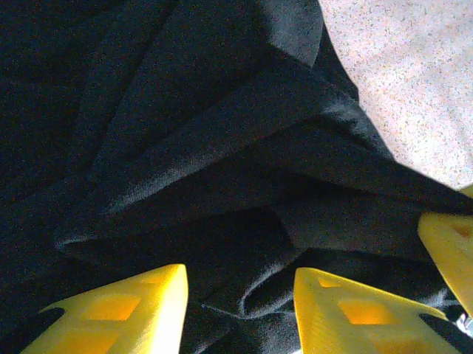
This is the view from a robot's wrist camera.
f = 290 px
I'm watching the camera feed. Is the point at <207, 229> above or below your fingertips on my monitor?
above
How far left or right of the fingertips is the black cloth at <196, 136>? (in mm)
15 mm left
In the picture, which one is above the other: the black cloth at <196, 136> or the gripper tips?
the black cloth at <196, 136>
